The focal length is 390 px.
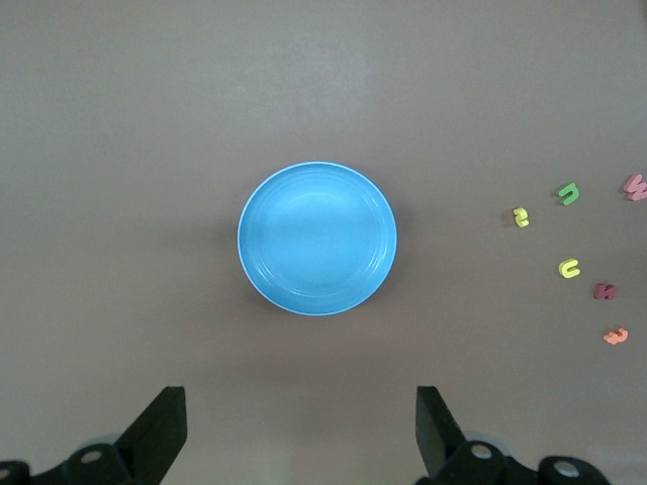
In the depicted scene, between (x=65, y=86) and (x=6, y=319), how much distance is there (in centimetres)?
31.1

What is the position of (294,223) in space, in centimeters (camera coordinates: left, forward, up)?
(4.0, 49.5, 2.9)

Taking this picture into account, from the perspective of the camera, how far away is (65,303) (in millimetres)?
508

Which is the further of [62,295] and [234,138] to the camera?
[62,295]

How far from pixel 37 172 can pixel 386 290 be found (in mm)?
457

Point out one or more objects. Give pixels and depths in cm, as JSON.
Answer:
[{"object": "blue plate", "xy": [317, 238], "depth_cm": 50.2}]

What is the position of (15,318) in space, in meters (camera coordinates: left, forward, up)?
(0.408, 0.509, -0.094)

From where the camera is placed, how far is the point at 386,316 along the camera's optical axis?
541mm

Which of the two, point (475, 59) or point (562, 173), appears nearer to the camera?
point (475, 59)

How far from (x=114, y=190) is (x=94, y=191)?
24 millimetres

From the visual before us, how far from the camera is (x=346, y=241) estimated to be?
0.505m

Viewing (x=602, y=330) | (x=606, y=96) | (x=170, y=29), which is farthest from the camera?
(x=602, y=330)

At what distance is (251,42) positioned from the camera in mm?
445

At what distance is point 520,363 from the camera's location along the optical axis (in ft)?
1.877

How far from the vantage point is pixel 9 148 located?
45.7cm

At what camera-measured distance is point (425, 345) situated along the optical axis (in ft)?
1.821

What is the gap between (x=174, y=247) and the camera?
0.499m

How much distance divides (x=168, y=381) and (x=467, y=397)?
1.427 feet
